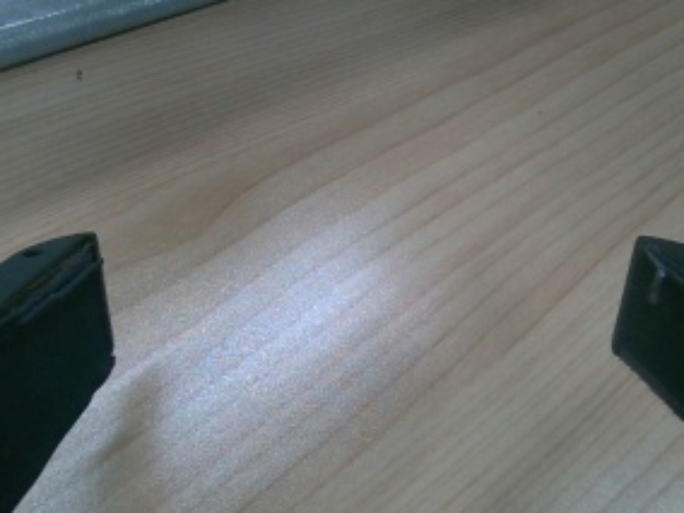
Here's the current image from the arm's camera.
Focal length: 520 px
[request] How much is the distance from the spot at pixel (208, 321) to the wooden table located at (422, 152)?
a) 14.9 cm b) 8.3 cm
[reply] b) 8.3 cm
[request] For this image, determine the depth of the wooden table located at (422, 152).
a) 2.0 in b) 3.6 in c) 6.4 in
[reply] c) 6.4 in
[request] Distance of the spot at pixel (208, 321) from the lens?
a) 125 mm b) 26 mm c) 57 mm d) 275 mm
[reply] a) 125 mm
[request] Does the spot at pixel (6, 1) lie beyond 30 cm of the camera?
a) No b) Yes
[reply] a) No
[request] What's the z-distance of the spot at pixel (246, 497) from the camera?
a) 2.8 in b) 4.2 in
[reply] b) 4.2 in
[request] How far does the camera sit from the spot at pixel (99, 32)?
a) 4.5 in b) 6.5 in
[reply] b) 6.5 in
